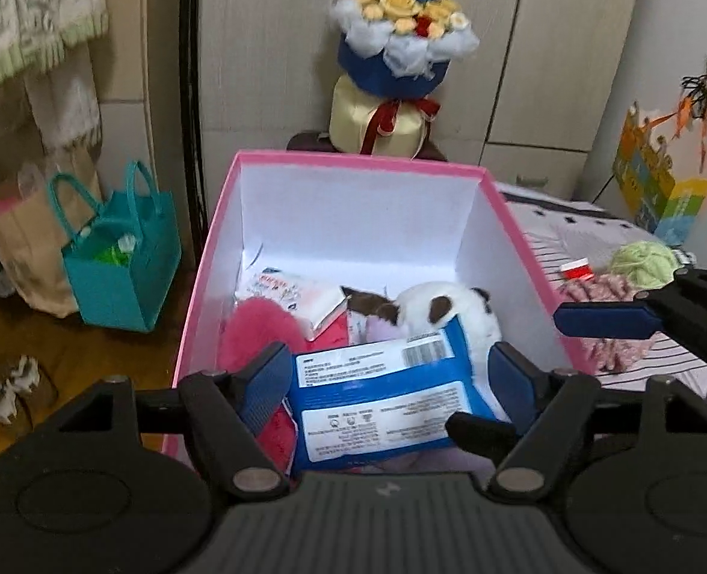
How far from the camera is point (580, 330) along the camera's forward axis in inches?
8.06

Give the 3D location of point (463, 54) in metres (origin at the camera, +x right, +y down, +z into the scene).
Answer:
(0.187, -0.402, 0.690)

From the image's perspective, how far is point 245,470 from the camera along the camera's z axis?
0.066m

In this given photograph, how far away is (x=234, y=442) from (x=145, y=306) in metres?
0.952

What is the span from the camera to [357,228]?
0.392 m

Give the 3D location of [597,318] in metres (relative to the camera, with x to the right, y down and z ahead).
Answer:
(0.116, 0.017, 0.194)

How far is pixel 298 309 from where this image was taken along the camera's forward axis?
31.8cm

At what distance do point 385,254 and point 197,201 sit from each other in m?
0.848

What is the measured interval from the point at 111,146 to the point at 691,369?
1343mm

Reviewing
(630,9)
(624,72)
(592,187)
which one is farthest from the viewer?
(592,187)

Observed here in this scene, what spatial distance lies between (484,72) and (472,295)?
0.873 m

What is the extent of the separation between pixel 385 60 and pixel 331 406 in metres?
0.606

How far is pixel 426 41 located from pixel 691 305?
2.110ft

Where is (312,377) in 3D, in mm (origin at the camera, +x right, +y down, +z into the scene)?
(-24, 53, 261)

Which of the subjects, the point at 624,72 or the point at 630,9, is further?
the point at 624,72

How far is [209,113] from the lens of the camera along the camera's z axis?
3.130 ft

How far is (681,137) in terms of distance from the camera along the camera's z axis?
27.75 inches

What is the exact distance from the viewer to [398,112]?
802mm

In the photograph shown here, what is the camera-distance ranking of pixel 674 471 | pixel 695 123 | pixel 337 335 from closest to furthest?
pixel 674 471 → pixel 337 335 → pixel 695 123

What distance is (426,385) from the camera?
0.826 feet

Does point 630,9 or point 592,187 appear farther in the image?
point 592,187

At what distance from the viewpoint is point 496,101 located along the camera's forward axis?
3.343 feet

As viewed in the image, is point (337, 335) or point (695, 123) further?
point (695, 123)
